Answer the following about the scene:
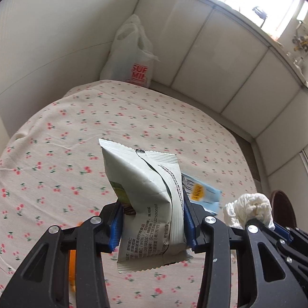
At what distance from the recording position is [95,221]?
0.248 ft

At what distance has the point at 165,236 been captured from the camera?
79 mm

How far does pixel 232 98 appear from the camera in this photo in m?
0.839

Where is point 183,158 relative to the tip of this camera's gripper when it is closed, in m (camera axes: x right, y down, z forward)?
(0.063, -0.028, 0.175)

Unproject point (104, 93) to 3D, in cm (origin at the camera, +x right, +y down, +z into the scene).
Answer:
(-12.8, -15.9, 34.4)

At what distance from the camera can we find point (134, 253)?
7.7cm

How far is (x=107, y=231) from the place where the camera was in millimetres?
72

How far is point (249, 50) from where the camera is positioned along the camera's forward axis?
1.829 feet

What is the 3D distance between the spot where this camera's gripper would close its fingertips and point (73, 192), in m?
0.132

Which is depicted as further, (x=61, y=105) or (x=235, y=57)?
(x=235, y=57)

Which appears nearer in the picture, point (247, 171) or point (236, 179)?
point (236, 179)

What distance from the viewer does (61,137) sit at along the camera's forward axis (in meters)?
0.230

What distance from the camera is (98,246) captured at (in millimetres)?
63

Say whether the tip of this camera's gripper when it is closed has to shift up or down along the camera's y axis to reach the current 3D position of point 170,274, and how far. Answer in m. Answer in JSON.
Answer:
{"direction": "down", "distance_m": 0.141}

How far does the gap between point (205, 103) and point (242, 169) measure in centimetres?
69.4

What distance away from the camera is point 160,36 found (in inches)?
25.47

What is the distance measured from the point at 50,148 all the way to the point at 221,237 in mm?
266

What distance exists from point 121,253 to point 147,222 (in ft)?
0.097

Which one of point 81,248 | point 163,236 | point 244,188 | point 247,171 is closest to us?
point 81,248

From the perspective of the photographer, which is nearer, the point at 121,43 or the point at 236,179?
the point at 236,179

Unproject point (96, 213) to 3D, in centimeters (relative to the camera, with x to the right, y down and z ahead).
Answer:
(-8.1, 8.4, 18.4)

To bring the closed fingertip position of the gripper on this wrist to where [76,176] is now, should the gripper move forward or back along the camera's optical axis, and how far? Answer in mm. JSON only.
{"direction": "forward", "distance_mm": 73}

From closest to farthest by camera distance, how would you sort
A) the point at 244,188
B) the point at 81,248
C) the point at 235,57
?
the point at 81,248, the point at 244,188, the point at 235,57

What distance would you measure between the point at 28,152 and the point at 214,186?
1.225 feet

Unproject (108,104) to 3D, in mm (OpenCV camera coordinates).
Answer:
(-109, -118, 325)

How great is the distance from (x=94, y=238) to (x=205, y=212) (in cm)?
7.1

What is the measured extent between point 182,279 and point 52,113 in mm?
385
